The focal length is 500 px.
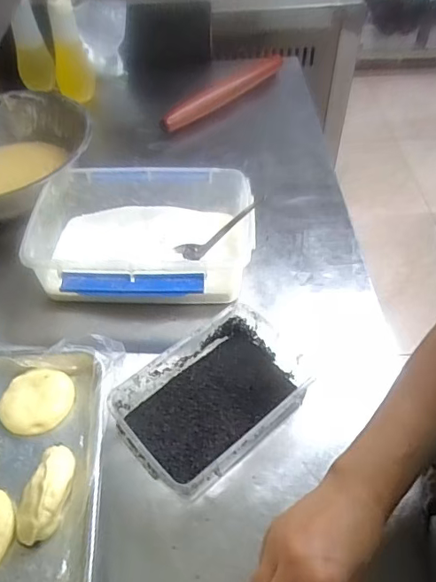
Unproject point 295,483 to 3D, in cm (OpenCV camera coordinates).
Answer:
(8.3, 20.7, 54.5)

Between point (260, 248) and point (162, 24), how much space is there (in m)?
0.597

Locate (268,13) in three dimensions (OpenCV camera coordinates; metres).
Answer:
(0.111, -0.619, 1.111)

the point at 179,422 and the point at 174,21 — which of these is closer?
the point at 179,422

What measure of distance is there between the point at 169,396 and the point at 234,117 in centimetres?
68.8

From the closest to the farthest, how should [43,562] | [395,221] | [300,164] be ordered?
1. [43,562]
2. [300,164]
3. [395,221]

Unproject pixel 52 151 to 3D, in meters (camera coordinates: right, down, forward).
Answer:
(-0.299, -0.251, 0.882)

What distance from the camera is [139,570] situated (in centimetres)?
52.3

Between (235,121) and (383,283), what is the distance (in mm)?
913

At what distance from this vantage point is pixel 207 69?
3.683 ft

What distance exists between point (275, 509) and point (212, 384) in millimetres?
153

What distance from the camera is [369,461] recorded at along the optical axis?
39.9cm

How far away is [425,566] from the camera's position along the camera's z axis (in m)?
0.561

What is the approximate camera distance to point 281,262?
2.457 ft

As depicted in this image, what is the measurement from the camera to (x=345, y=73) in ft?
3.874

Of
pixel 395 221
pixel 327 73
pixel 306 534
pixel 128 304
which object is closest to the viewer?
pixel 306 534

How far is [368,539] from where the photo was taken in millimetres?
361

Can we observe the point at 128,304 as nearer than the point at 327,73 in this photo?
Yes

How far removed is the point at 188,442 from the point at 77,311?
0.259m

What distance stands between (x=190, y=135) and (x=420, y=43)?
178.6cm

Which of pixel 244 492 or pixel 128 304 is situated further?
pixel 128 304

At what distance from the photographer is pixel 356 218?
190.7 cm

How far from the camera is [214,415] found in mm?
584
